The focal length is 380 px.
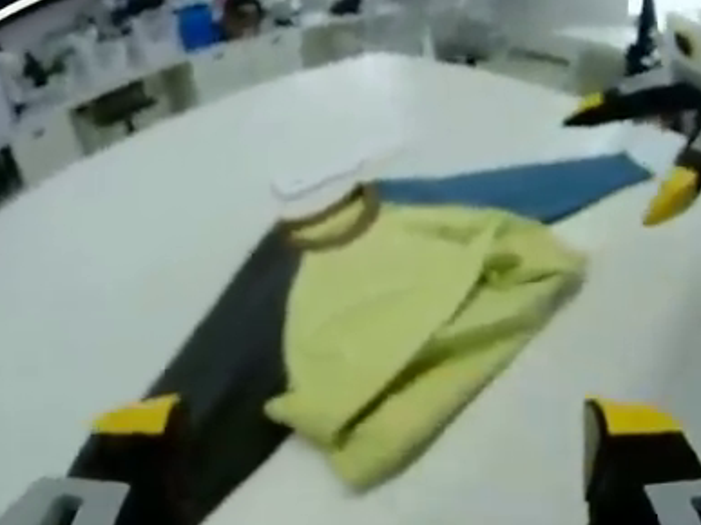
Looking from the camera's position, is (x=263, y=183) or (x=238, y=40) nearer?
(x=263, y=183)

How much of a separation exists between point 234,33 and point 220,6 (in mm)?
2587

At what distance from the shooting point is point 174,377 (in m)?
0.298

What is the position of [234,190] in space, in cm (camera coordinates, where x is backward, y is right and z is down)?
(-52.8, -16.7, -10.1)

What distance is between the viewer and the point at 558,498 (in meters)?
0.190

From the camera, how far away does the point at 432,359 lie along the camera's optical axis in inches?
11.15

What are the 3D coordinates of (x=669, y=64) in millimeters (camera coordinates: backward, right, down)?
(-214, 275, -172)

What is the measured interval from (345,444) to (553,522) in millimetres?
150

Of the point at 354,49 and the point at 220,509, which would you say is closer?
the point at 220,509

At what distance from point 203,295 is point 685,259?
0.546 meters

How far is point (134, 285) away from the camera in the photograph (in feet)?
1.295

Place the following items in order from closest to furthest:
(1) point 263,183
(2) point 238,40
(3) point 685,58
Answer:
(3) point 685,58, (1) point 263,183, (2) point 238,40

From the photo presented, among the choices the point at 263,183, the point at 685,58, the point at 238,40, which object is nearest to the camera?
the point at 685,58

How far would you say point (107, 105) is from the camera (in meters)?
2.375

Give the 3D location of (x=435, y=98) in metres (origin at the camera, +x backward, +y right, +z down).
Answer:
(-0.758, 0.179, -0.351)

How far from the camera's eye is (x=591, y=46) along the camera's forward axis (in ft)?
5.292

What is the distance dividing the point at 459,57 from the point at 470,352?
339.5cm

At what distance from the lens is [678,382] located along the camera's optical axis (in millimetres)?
226

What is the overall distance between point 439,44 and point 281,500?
3.571 meters

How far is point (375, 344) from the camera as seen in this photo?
307 mm

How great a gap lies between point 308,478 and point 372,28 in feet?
8.551

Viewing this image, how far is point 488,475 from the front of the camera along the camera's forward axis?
0.707 ft

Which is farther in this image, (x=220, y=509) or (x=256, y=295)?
(x=256, y=295)
